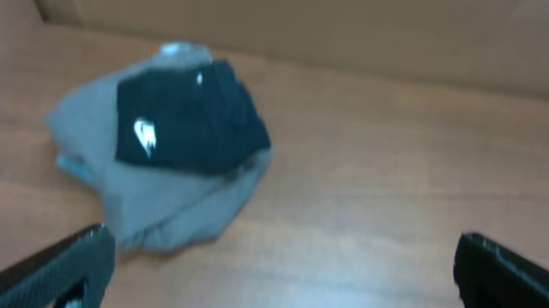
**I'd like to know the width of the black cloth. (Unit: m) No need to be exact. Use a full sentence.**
The real-world width of the black cloth is close to 0.19m.

